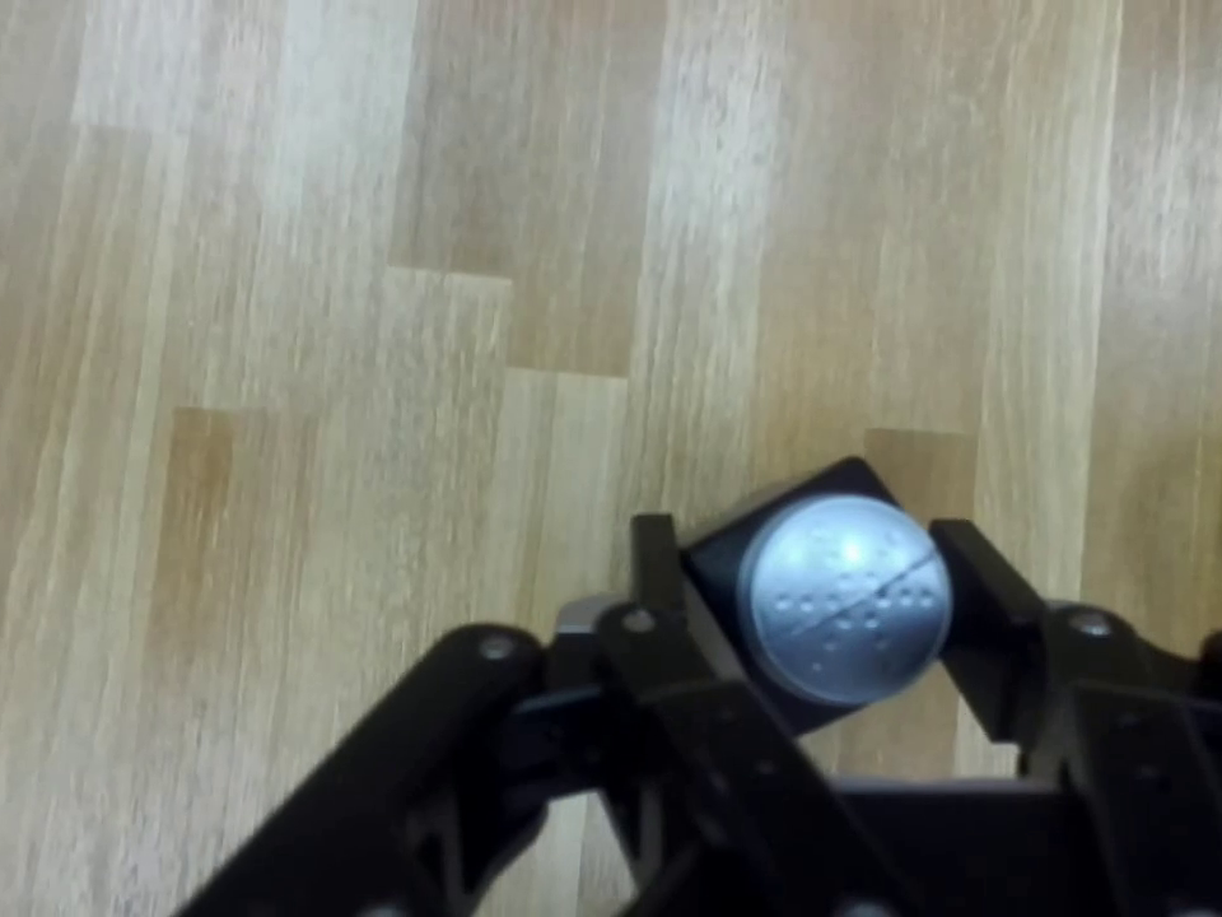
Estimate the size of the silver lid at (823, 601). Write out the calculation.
Real size: about 3.2 cm
Opposite edges: (738, 601), (951, 601)
Apparent size = 951 - 738 = 213 px
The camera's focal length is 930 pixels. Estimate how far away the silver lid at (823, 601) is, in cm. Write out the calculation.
Distance = focal length * real size / apparent size = 930 * 3.2 / 213 = 14.0 cm
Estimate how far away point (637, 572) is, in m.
0.14
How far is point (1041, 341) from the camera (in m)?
0.22
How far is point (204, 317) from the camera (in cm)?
19.3
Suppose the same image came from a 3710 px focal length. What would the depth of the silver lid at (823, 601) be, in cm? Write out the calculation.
Distance = focal length * real size / apparent size = 3710 * 3.2 / 213 = 55.7 cm
